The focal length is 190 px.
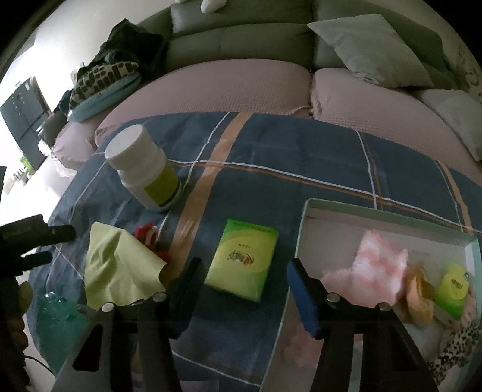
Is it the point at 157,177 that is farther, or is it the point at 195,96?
the point at 195,96

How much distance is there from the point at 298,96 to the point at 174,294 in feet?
1.613

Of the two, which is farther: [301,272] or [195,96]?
[195,96]

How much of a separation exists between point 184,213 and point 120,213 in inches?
4.16

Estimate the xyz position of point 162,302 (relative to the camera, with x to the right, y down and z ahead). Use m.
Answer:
(-0.037, 0.041, 0.072)

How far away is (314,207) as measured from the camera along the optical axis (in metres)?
0.163

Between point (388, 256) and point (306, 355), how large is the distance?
0.330 feet

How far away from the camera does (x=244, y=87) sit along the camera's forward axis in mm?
394

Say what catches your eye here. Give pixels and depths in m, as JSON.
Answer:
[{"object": "white box", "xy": [389, 217], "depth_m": 0.149}, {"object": "sofa", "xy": [241, 78], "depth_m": 0.433}, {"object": "cloth", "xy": [118, 265], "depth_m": 0.176}, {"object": "green tissue pack", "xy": [241, 262], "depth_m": 0.146}]

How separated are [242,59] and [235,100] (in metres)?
0.458

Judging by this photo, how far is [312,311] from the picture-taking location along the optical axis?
7.0 cm

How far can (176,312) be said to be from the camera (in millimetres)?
69

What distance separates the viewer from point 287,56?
576mm

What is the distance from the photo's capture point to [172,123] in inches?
12.64

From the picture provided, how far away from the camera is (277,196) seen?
0.197m

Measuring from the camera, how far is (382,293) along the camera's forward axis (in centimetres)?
9.0

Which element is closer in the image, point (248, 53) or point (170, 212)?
point (170, 212)

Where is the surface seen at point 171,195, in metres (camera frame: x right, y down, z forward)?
(-0.085, -0.020, 0.205)
